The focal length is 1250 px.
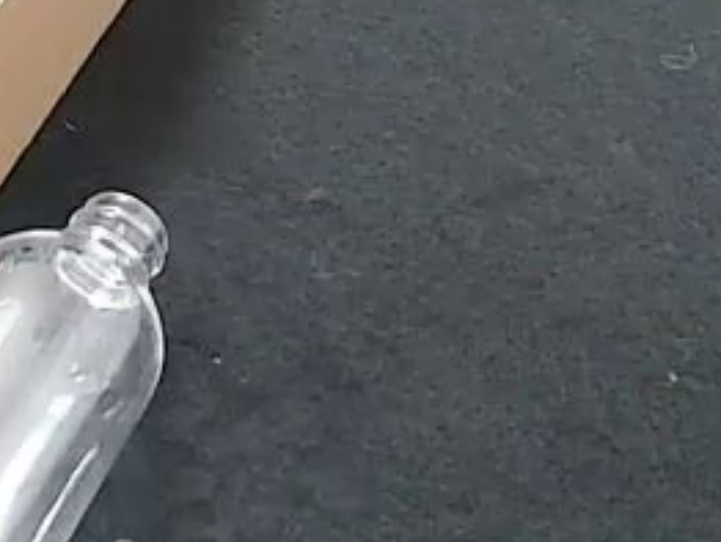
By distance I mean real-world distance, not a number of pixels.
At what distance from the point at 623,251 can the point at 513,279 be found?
0.033 meters

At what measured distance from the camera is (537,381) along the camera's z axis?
0.306 meters

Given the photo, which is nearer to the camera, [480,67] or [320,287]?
[320,287]

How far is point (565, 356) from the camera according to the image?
31.2 centimetres

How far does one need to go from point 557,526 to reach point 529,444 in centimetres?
2.2

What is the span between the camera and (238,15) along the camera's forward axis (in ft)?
1.245

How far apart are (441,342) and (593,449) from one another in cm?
4.4

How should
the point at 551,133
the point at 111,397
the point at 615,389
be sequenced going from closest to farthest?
the point at 111,397, the point at 615,389, the point at 551,133

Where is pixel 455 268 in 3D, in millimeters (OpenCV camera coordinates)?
(24, 0, 326)

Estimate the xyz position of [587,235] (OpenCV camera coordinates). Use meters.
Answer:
(0.059, -0.009, 0.342)

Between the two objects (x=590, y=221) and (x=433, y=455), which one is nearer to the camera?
(x=433, y=455)

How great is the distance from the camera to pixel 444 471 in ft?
0.929

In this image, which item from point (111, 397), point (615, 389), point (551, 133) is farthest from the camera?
point (551, 133)

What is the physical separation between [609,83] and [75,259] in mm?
191

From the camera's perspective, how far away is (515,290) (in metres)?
0.324

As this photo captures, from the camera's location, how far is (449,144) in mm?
357

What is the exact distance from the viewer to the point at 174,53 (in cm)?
36.4

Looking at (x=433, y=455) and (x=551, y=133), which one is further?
(x=551, y=133)

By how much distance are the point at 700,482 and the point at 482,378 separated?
0.175 feet

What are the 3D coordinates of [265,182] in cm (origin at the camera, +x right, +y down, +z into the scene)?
(-2.5, -2.3, 33.5)

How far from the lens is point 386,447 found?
0.285 m

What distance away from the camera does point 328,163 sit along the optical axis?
0.344 metres

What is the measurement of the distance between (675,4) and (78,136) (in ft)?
0.636
